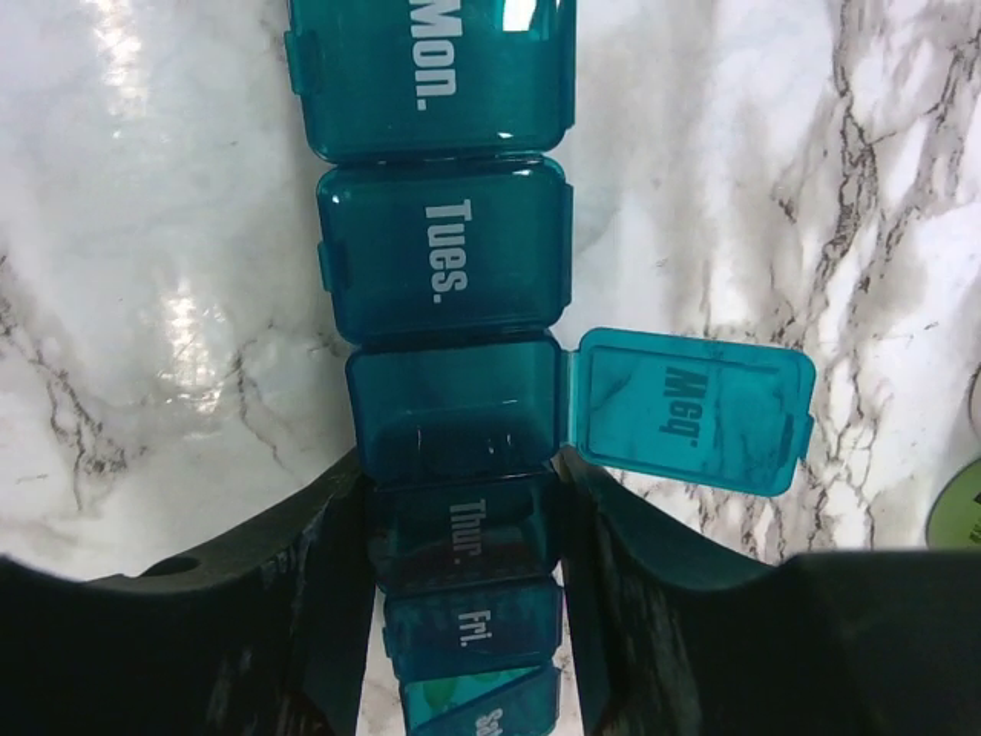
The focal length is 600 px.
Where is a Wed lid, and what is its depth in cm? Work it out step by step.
Pixel: (690, 405)
Endpoints: (570, 398), (809, 426)
Size in pixels = sqrt((809 - 570)^2 + (426 - 398)^2) = 241 px
Actual size: about 4.0 cm
Distance = focal length * actual size / size in pixels = 600 * 4.0 / 241 = 10.0 cm
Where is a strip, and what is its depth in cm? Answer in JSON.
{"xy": [446, 276], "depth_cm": 9.8}
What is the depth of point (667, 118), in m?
0.141
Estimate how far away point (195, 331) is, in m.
0.135
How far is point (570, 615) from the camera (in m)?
0.122
